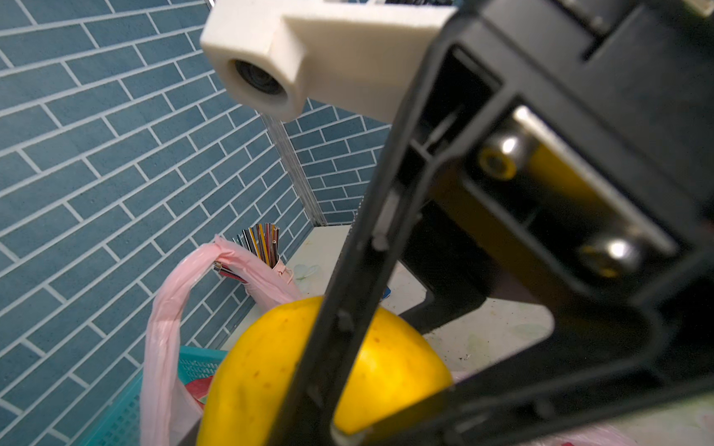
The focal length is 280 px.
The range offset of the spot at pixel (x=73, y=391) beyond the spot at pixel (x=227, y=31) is 31.2cm.
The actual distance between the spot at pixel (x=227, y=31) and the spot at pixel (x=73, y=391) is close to 60.3cm.
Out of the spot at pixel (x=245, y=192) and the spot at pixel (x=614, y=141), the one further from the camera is the spot at pixel (x=245, y=192).
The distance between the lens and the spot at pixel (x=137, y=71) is 50.8cm.
